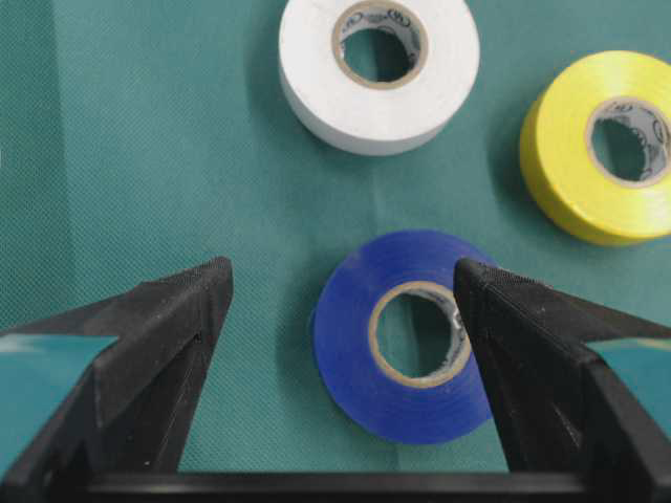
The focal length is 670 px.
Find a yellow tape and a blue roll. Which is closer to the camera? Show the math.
Yellow tape: pixel (619, 86), depth ≈ 25.5 cm
Blue roll: pixel (436, 408), depth ≈ 22.7 cm
Comparison: 22.7 < 25.5
Closer to the camera: blue roll
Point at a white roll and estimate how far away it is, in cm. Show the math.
Position in the image: (367, 117)
Edge pixels: (281, 78), (475, 78)
Apparent size = 475 - 281 = 194 px
Real size ≈ 7.3 cm
Depth = focal length × real size / apparent size = 670 × 7.3 / 194 = 25.2 cm
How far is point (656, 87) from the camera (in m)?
0.26
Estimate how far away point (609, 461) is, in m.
0.09
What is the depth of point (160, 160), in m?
0.25
